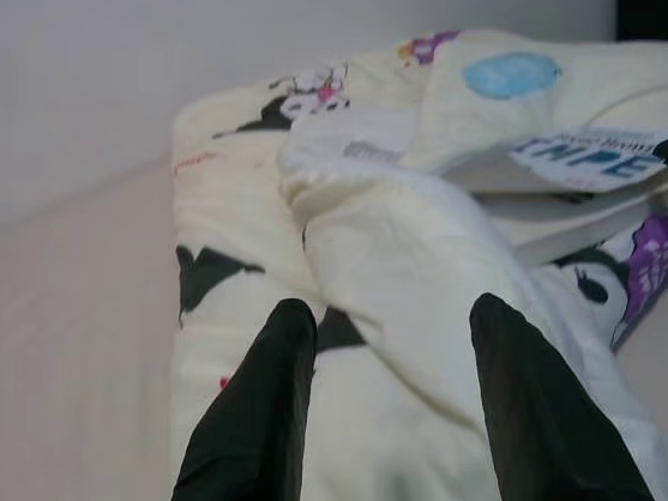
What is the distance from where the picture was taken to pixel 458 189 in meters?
0.270

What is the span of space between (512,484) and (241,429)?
0.138ft

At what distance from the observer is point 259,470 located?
61 mm

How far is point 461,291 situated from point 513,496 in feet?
0.488

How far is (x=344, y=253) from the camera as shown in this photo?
286 mm

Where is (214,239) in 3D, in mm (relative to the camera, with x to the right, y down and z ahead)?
(-121, -12, 501)

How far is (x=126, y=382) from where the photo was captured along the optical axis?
1.495ft

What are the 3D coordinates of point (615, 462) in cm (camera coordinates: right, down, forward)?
(3.6, 2.7, 6.0)

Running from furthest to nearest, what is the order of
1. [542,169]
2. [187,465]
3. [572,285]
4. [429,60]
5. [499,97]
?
[429,60], [499,97], [542,169], [572,285], [187,465]

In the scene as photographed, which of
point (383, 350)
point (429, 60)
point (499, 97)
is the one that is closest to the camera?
point (383, 350)

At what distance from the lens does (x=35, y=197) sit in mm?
880

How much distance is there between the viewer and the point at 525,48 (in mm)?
513

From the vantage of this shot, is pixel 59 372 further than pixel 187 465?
Yes

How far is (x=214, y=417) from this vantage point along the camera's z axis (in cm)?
6.9

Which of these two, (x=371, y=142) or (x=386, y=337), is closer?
(x=386, y=337)

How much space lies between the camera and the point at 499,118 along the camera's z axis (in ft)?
1.470

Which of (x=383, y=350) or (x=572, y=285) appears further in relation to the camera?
(x=572, y=285)

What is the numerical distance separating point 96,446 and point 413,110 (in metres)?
0.451

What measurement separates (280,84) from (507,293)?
67.4cm

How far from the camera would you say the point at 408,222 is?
25.8 cm

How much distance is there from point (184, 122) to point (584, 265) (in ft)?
2.280

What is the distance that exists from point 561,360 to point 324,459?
15.9cm

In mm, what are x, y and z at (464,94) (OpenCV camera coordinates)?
(127, -152, 473)
